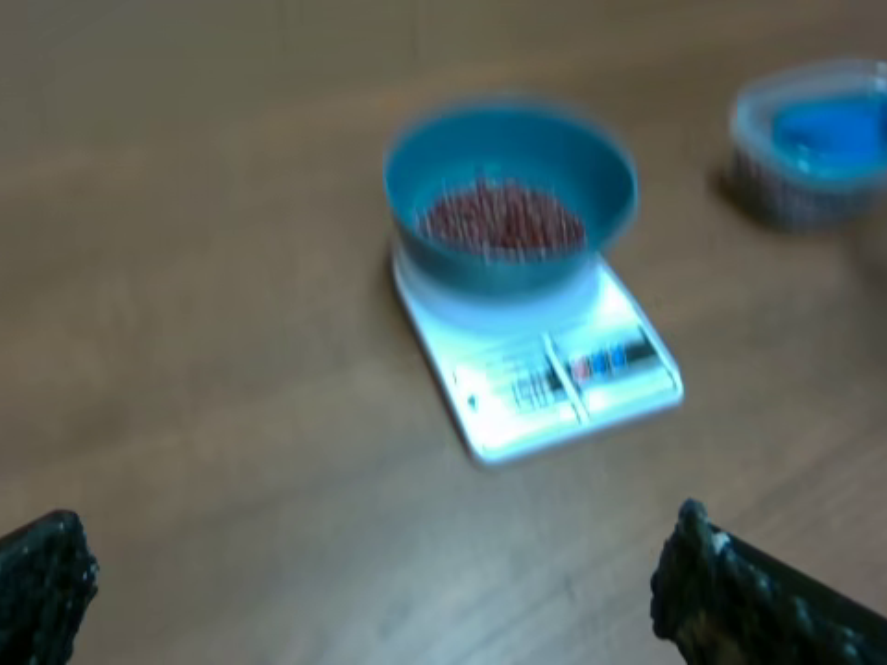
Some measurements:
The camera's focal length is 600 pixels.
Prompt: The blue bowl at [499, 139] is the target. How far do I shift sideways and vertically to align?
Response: right by 0.089 m; up by 0.003 m

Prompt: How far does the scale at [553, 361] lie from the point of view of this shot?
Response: about 0.407 m

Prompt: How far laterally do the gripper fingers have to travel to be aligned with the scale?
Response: right by 0.114 m

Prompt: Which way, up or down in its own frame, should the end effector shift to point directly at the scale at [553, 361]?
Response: down

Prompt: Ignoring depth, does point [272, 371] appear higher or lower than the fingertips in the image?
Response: higher

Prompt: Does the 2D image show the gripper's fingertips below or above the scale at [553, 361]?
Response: below

